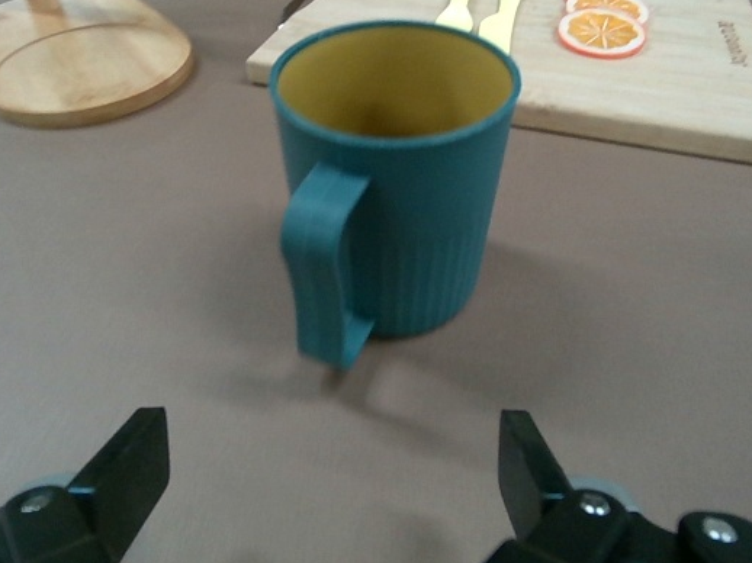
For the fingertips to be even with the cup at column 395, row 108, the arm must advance 3.1 inches.
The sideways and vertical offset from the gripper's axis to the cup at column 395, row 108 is 0.8 inches to the right and 4.2 inches up.
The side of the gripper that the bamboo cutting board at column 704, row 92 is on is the right.
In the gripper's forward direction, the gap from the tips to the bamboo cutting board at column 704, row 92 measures 7.0 inches.
